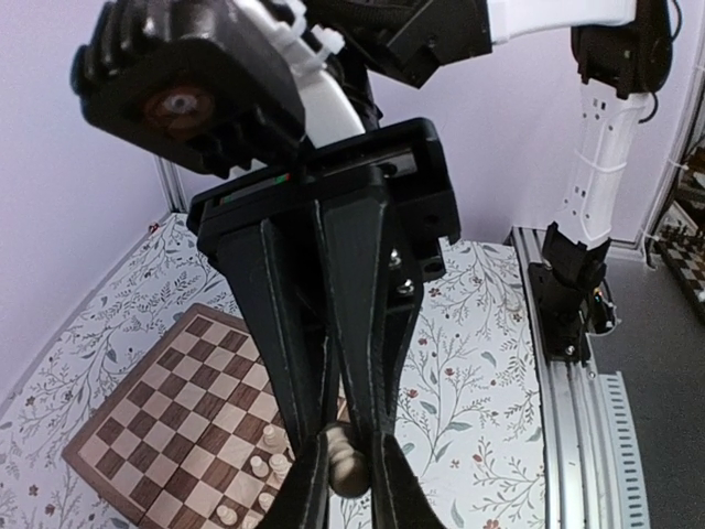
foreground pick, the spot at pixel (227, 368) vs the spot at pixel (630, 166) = the spot at pixel (227, 368)
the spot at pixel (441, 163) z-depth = 12.0 cm
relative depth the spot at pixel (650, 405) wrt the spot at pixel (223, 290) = -20.6 cm
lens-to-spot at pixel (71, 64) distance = 45.3 cm
